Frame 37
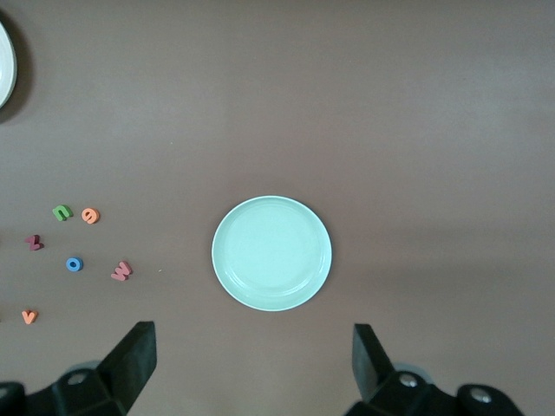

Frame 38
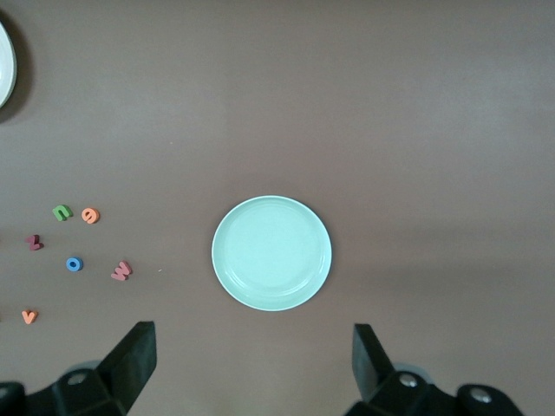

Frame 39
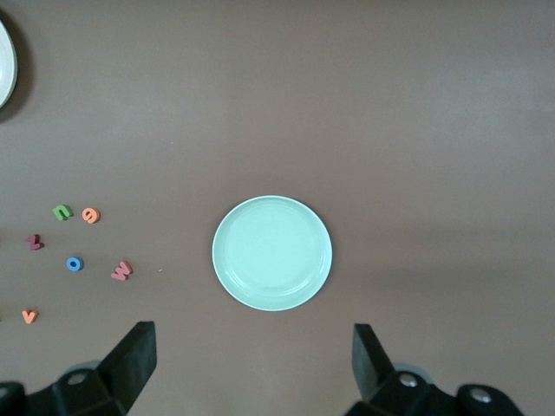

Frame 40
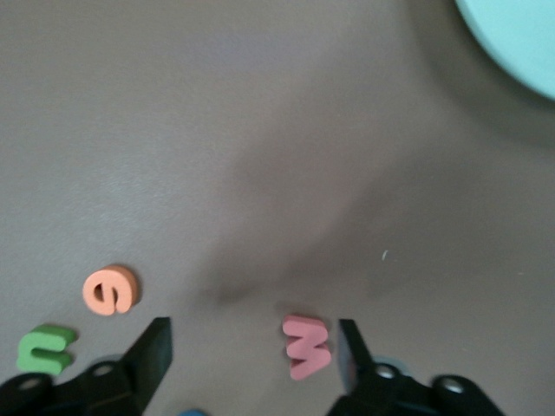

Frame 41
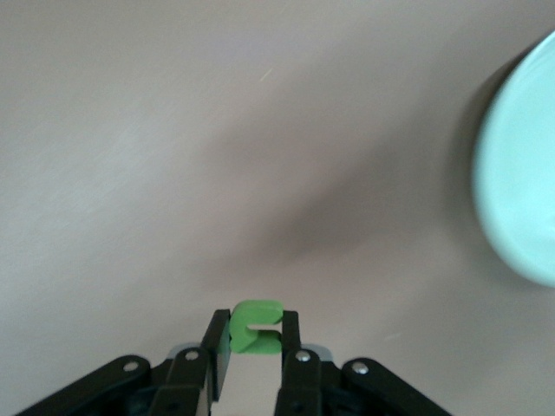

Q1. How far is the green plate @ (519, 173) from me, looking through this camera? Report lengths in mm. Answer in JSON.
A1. {"result_mm": 251}

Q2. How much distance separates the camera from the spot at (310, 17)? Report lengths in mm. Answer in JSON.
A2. {"result_mm": 218}

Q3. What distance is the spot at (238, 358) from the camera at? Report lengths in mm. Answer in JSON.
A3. {"result_mm": 262}

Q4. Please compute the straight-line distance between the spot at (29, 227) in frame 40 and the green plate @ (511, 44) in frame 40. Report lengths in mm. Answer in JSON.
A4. {"result_mm": 270}

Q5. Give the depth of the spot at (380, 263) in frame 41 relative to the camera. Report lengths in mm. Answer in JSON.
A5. {"result_mm": 259}

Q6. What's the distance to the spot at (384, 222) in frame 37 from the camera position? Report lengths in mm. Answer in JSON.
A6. {"result_mm": 562}

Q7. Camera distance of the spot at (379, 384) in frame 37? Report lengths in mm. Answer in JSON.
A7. {"result_mm": 113}

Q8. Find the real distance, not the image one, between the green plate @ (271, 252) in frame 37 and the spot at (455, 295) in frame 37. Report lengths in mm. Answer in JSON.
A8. {"result_mm": 327}

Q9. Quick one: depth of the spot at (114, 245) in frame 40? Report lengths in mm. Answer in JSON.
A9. {"result_mm": 184}

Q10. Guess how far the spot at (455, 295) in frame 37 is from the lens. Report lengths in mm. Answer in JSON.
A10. {"result_mm": 577}

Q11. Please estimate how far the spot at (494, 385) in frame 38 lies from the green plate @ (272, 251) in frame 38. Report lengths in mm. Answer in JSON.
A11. {"result_mm": 470}

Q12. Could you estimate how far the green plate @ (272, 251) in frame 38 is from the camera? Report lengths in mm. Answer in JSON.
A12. {"result_mm": 574}

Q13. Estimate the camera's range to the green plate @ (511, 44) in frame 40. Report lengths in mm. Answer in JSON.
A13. {"result_mm": 167}

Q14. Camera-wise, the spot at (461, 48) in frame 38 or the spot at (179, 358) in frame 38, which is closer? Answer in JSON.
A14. {"result": "spot at (461, 48) in frame 38"}

